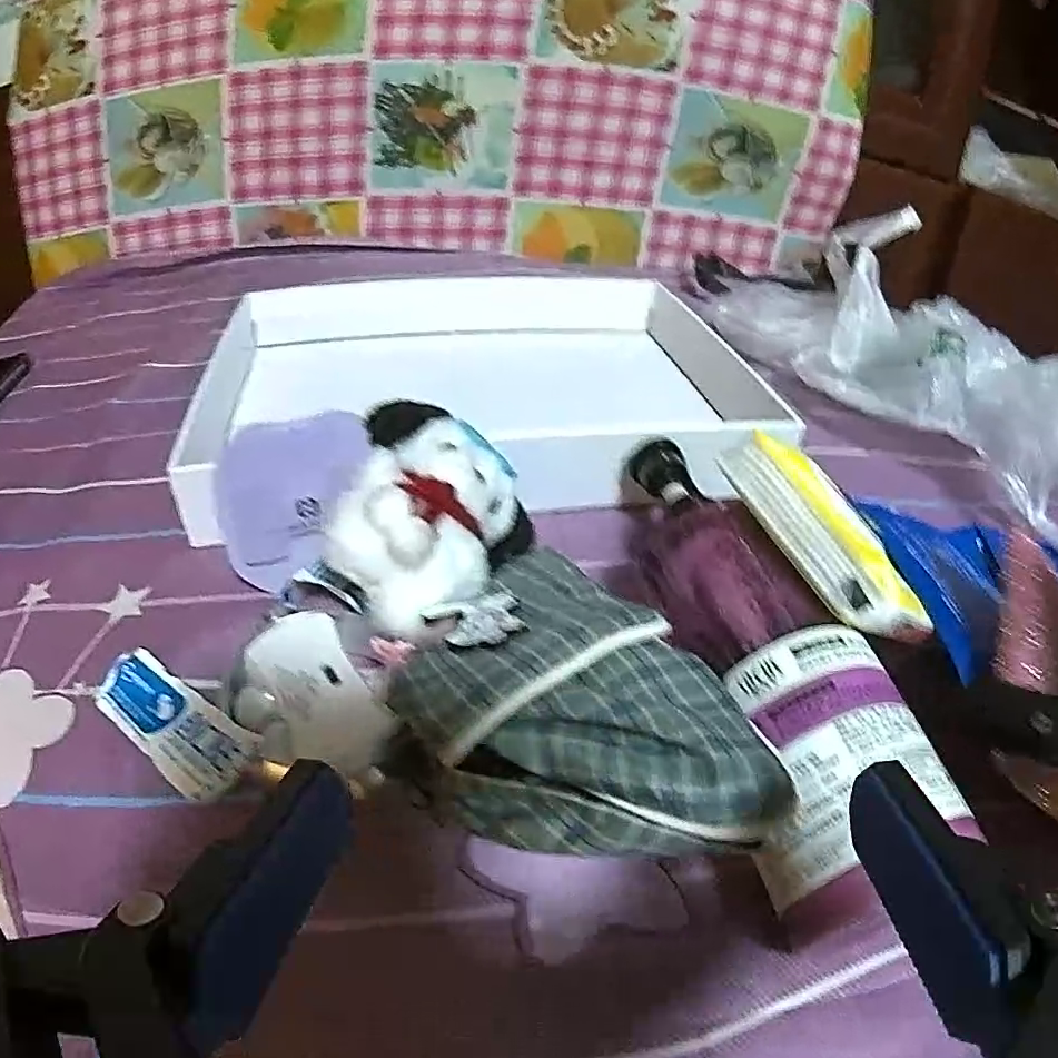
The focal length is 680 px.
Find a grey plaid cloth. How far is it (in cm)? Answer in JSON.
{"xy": [632, 757], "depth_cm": 14.2}
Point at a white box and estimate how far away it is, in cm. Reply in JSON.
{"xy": [570, 371], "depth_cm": 38.4}
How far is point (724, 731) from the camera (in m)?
0.15
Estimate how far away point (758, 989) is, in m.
0.15
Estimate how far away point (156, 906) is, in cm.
6.5
